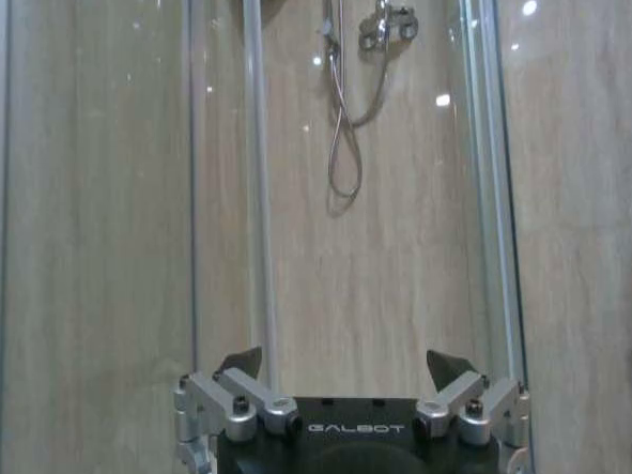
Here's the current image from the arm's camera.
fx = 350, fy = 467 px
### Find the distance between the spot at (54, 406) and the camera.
59.0 cm

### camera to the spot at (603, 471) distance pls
89.9 cm

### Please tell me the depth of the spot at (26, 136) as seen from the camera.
58.0 cm

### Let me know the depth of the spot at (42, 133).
60.2 cm

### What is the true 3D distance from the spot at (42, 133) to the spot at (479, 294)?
105.4 cm

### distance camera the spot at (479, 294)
101.0 cm

